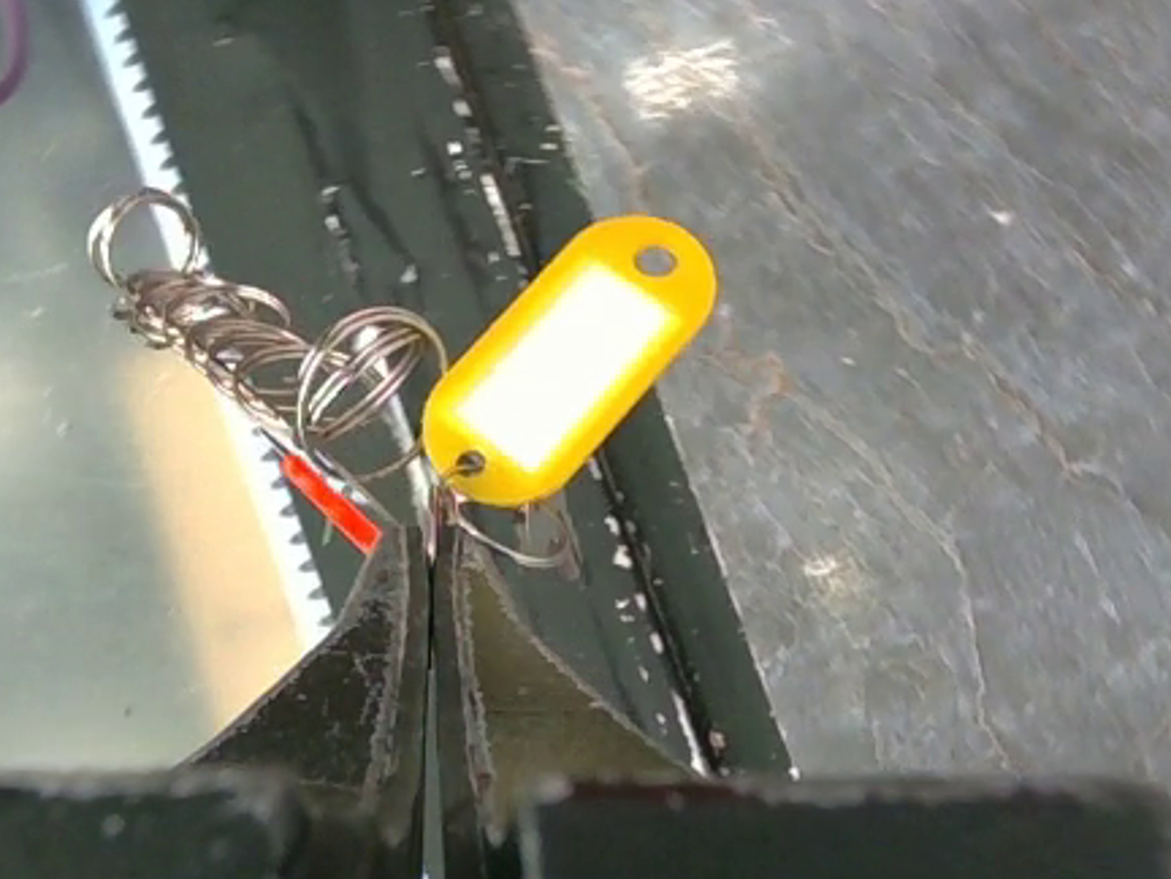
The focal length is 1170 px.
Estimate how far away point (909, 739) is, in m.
0.392
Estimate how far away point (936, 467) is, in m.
0.387
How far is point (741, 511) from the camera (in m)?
0.404
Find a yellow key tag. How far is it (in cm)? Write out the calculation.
Pixel: (527, 405)
Endpoints: (451, 487), (688, 233)
Span in pixels = √((688 − 451)² + (487 − 233)²) = 347 px
Real span ≈ 4.8 cm
Distance = focal length × real span ÷ span in pixels = 1170 × 4.8 ÷ 347 = 16.2 cm
